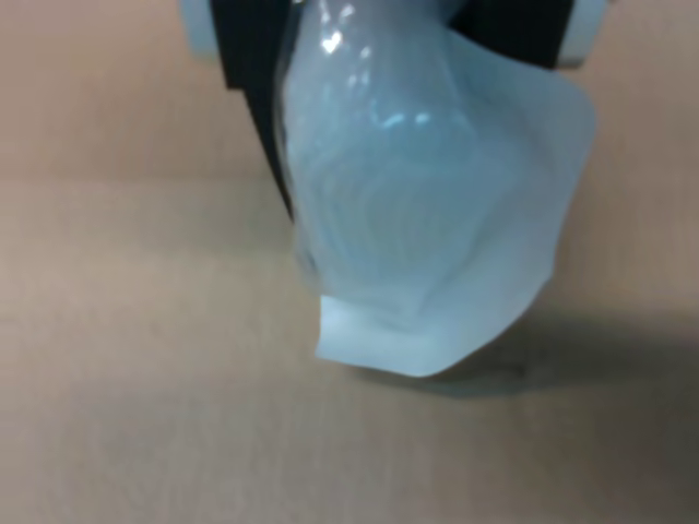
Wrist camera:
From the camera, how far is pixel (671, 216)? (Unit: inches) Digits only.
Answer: 5.5
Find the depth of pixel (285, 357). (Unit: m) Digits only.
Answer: 0.134
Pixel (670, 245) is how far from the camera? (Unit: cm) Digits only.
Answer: 13.7
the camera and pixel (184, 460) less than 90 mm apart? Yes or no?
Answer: no
